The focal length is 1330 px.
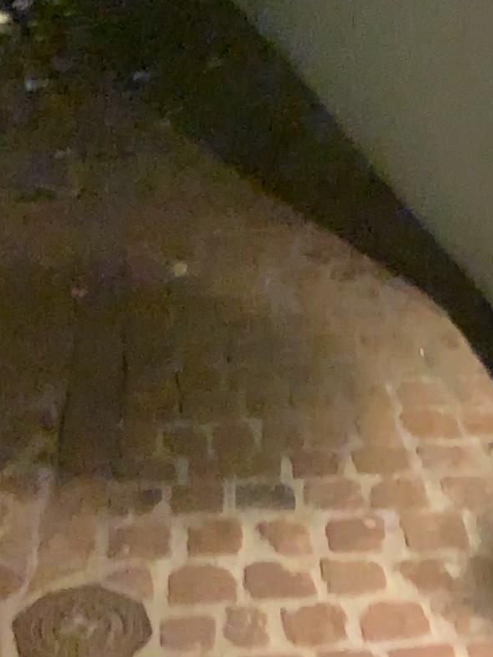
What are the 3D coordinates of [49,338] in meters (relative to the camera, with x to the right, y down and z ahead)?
(-0.38, 0.02, 2.64)

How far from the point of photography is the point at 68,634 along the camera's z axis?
189 cm

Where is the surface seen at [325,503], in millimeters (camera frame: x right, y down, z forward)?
(131, 288, 2190)

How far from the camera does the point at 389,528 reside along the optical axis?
2.13 m

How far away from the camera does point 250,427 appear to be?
2380 millimetres

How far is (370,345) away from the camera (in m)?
2.65

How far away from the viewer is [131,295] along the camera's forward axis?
283 cm

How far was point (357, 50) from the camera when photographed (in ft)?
11.8

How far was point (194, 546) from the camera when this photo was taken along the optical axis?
2.08 m

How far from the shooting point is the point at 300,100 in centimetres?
397

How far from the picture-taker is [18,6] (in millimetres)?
4689
